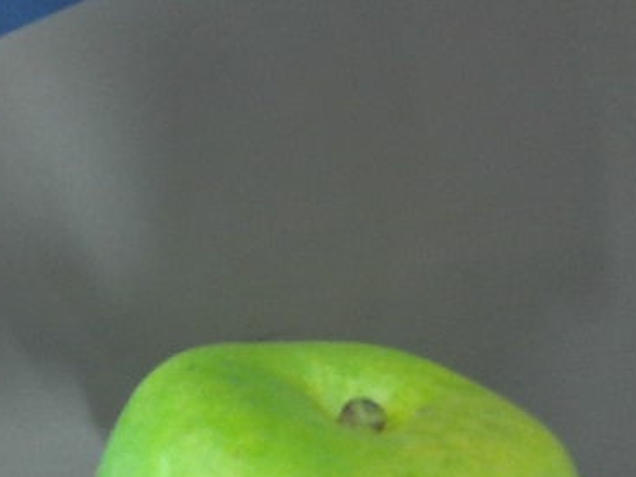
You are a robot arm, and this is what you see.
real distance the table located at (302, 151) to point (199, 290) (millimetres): 36
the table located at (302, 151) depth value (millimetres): 161
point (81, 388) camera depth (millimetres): 167
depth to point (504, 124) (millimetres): 164
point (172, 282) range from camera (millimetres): 164
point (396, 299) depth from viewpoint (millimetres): 169
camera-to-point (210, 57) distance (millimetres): 156
